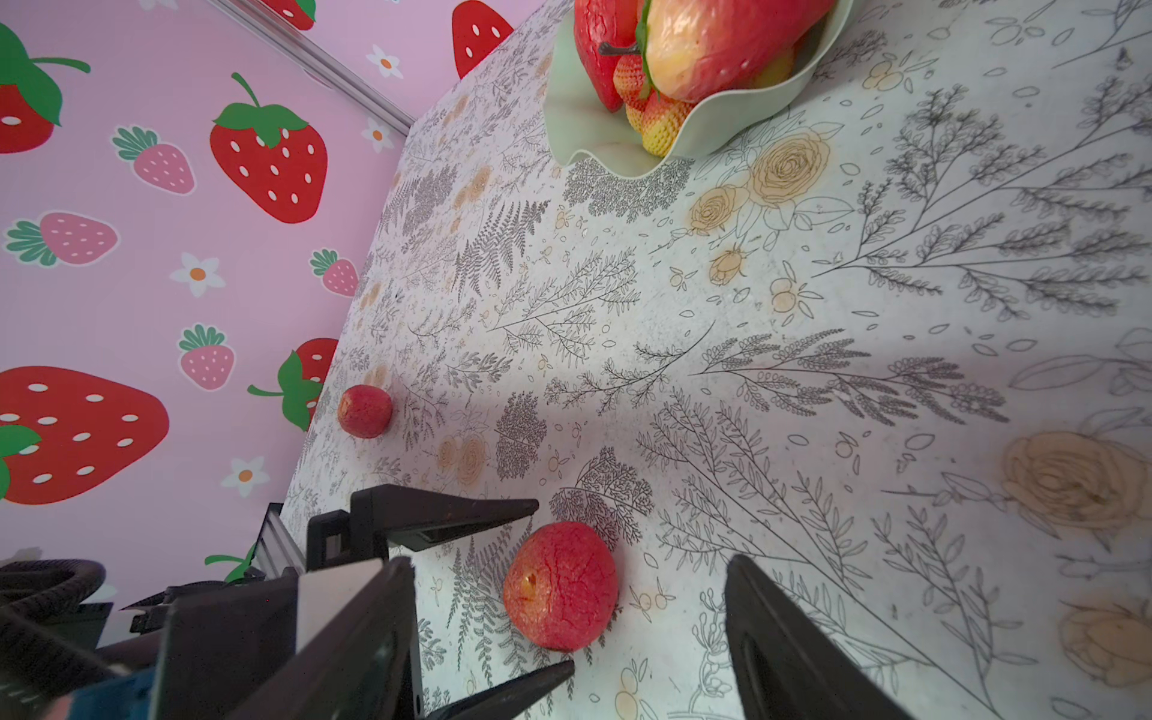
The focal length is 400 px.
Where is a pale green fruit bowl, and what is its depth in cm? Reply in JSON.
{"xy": [590, 131], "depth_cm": 26.9}
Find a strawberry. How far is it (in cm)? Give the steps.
Location: (270, 151)
Endpoints: (241, 188), (295, 114)
Apparent span = √((295 − 241)² + (188 − 114)²) = 92 px
Actual span ≈ 15.9 cm
Depth = focal length × actual span ÷ apparent span = 400 × 15.9 ÷ 92 = 69.1 cm
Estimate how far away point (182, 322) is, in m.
0.623
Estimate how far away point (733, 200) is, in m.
0.230
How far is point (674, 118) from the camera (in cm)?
20.3
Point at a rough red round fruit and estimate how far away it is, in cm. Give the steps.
Location: (561, 588)
Endpoints: (513, 560), (613, 610)
Apparent span = √((613 − 513)² + (610 − 560)²) = 112 px
Actual span ≈ 5.1 cm
Depth = focal length × actual span ÷ apparent span = 400 × 5.1 ÷ 112 = 18.2 cm
